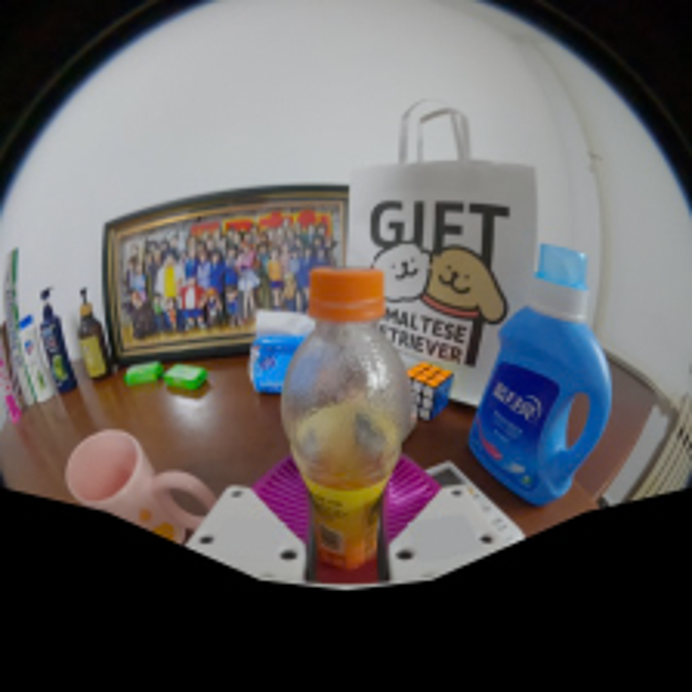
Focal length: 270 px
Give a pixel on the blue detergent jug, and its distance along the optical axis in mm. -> (545, 387), 186 mm
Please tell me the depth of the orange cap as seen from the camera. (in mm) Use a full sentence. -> The distance between the lens and the orange cap is 85 mm.
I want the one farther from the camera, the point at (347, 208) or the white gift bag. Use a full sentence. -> Between the point at (347, 208) and the white gift bag, the greater distance from the camera belongs to the point at (347, 208).
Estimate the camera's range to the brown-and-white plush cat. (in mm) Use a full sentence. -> I don't see a brown-and-white plush cat.
